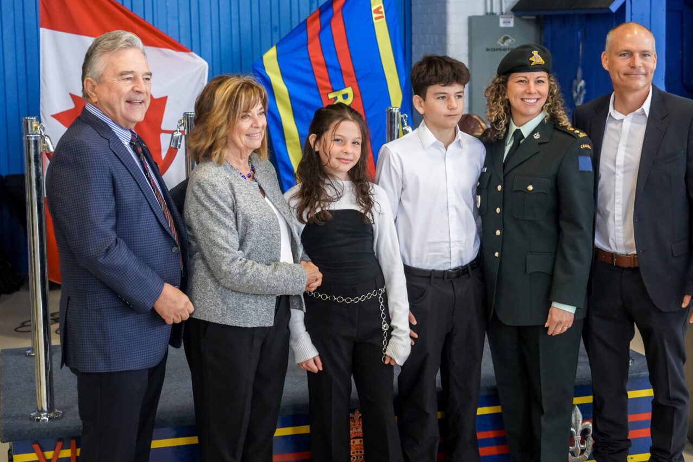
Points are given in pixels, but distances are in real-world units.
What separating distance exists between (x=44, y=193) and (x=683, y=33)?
4265 millimetres

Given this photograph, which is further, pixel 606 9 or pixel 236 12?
pixel 236 12

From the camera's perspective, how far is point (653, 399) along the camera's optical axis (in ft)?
9.89

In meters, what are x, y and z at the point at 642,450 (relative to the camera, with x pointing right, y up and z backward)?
(1.09, -0.81, -3.31)

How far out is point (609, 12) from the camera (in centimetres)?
537

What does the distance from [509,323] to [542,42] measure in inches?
171

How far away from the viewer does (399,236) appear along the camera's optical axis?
2863mm

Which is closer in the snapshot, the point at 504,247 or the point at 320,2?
the point at 504,247

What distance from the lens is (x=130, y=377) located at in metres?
2.42

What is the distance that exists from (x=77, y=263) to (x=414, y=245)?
101cm

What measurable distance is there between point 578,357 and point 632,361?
0.84 feet

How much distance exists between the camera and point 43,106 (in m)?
5.61

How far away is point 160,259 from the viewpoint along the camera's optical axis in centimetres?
243

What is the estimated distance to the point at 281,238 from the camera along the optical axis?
2.60 meters

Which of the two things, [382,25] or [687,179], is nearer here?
[687,179]

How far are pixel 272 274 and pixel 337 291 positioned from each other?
0.83ft

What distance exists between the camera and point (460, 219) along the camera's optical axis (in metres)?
2.83

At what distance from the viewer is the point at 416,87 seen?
2.83m

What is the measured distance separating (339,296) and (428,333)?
33 centimetres

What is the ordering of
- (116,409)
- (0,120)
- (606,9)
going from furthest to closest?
(0,120)
(606,9)
(116,409)

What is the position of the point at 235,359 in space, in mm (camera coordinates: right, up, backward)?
(-303, -351, -2510)

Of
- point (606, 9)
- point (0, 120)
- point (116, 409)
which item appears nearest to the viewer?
point (116, 409)

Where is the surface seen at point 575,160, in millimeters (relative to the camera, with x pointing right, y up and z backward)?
(690, 212, -2740)
